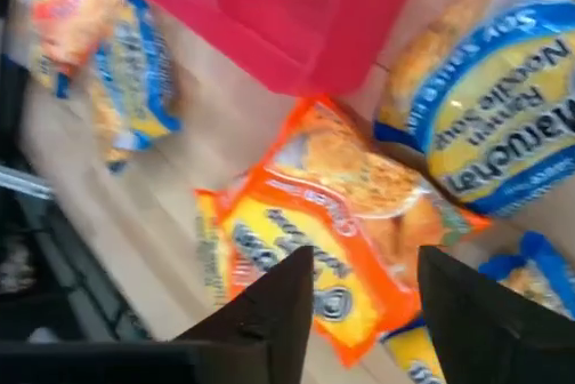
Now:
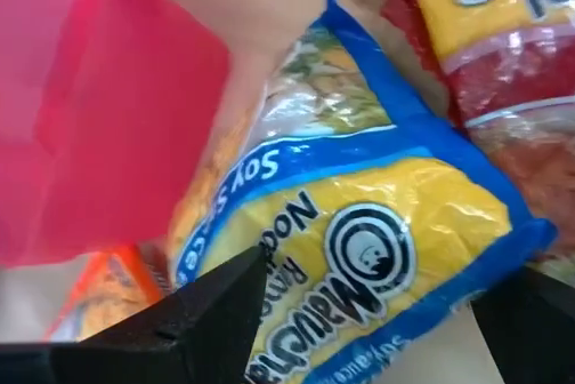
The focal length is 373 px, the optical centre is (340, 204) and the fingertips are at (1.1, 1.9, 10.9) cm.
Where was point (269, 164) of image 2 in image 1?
[525, 19]
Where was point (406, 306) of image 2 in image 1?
out of view
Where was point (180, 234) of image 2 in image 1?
[412, 78]
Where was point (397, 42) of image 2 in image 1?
out of view
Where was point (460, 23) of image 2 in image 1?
out of view
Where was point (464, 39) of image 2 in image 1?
out of view
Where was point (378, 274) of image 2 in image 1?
out of view
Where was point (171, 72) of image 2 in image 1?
out of view
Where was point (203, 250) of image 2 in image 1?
[447, 86]
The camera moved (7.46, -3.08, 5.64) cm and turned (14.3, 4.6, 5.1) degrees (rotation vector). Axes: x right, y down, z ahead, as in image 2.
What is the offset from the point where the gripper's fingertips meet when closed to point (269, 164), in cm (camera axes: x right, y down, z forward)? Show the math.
Same point in image 1: (525, 19)
Lens distortion: small
With the camera's turn undone = (525, 19) rotated by (-14.3, -4.6, -5.1) degrees = (464, 116)
Shift in x = 464 − 269 = 195 px
Pixels from centre = 464 − 340 = 124 px
Depth = (focal length × move right − pixels from centre × move ahead) ÷ shift = (373 × 7.46 − 124 × 5.64) ÷ 195 = (2782.58 − 699.36) ÷ 195 = 2083.22 ÷ 195 = 10.7 cm
Right of the camera = (x − centre x) × depth ÷ focal length = (269 − 340) × 10.7 ÷ 373 = -2.0 cm
Down from the camera = (y − centre y) × depth ÷ focal length = (164 − 204) × 10.7 ÷ 373 = -1.1 cm
From the fingertips = (right, down, depth) − fingertips = (-2.0, -1.1, 10.7) − (1.1, 1.9, 10.9) = (-3.1, -3.0, -0.2) cm
Between the fingers? no
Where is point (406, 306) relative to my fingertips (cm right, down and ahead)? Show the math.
Same point in image 1: out of view, so can't triangulate
Estimated depth ≈ 9.2 cm
Right of the camera = (x − centre x) × depth ÷ focal length = (406 − 340) × 9.2 ÷ 373 = 1.6 cm
Down from the camera = (y − centre y) × depth ÷ focal length = (306 − 204) × 9.2 ÷ 373 = 2.5 cm
From the fingertips = (right, down, depth) − fingertips = (1.6, 2.5, 9.2) − (1.1, 1.9, 10.9) = (0.5, 0.6, -1.7) cm
Between the fingers? yes
